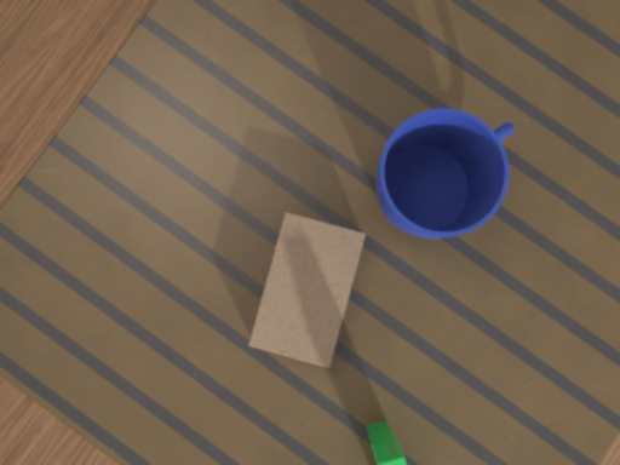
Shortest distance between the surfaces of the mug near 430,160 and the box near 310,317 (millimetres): 23
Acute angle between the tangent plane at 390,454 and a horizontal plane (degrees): 89
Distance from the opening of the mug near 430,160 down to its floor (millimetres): 98
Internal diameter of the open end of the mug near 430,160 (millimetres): 89
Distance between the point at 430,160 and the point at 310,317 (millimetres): 177
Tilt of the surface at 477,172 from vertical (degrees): 5
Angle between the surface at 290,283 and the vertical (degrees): 90
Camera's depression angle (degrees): 86
